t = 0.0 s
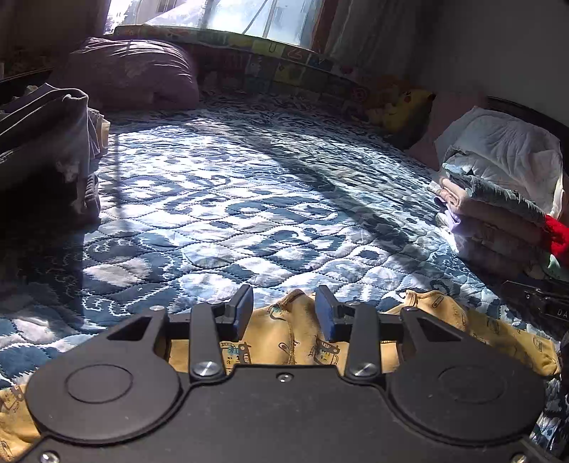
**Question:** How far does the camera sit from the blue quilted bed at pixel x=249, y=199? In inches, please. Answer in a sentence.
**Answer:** The camera is 17.1 inches from the blue quilted bed at pixel x=249, y=199.

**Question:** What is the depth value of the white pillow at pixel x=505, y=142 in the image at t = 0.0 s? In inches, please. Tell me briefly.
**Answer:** 27.5 inches, roughly.

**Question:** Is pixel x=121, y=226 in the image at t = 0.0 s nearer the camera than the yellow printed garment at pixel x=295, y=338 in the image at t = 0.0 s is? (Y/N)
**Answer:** N.

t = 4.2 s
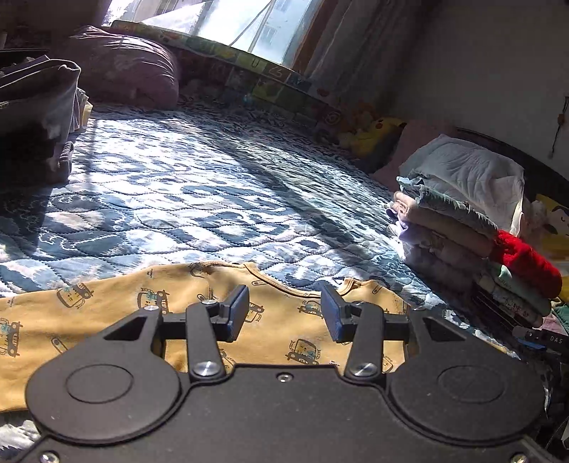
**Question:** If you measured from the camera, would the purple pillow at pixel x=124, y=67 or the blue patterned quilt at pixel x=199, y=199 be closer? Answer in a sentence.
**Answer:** The blue patterned quilt is in front.

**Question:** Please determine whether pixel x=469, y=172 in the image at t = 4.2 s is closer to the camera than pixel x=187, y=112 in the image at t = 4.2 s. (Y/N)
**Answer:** Y.

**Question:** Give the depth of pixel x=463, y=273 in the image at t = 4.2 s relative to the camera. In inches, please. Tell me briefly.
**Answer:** 19.4 inches.

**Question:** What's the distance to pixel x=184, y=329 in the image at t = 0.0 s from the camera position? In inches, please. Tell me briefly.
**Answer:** Approximately 3.5 inches.

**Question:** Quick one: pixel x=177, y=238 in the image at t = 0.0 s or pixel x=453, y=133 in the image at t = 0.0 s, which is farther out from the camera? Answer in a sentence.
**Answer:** The more distant is pixel x=453, y=133 in the image at t = 0.0 s.

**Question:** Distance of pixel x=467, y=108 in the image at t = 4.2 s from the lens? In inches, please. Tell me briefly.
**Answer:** About 47.7 inches.

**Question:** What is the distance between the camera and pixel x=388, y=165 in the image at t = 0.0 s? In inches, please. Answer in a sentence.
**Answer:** I'd estimate 38.3 inches.

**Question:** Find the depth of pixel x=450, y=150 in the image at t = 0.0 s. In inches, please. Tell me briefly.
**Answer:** Somewhere near 35.7 inches.

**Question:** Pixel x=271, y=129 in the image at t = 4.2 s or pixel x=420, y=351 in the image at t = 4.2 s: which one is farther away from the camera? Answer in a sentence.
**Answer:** That's pixel x=271, y=129 in the image at t = 4.2 s.

